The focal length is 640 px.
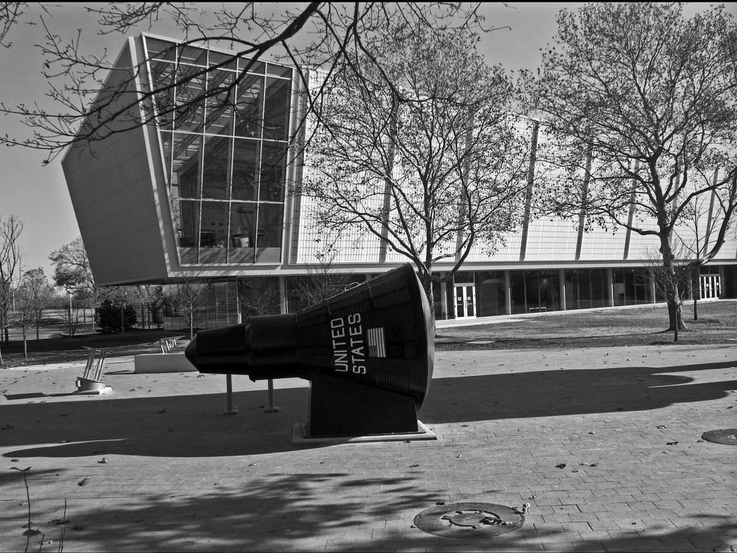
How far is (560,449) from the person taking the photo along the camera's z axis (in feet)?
23.3

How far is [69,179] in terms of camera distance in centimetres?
4109

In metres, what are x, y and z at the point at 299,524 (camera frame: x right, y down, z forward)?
(-0.54, 1.94, 5.05)

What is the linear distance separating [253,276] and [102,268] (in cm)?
1226

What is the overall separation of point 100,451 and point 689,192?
4655cm

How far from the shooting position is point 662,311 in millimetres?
42816

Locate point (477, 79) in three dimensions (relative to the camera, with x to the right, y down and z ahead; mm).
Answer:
(3871, -6963, 22771)

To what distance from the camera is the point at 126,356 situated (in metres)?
25.0

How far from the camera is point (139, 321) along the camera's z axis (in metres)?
49.9

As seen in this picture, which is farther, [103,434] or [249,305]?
[249,305]

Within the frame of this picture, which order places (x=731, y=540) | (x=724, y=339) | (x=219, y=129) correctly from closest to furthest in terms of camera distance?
(x=731, y=540) → (x=724, y=339) → (x=219, y=129)

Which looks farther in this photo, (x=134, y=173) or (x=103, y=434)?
(x=134, y=173)

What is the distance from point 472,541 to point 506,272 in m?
41.5

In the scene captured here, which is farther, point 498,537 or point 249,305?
point 249,305

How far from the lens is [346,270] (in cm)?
3539

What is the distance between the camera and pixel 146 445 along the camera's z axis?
26.7 feet

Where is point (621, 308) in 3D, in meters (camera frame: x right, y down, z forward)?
(19.57, 2.51, 49.60)

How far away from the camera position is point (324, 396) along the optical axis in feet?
26.0

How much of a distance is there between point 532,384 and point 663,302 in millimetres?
49204

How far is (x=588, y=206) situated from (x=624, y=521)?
20.9m

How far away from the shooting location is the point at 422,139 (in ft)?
78.5

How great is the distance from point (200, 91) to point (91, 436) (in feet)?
23.9

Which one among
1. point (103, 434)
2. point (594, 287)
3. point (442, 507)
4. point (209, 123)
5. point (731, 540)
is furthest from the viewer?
point (594, 287)
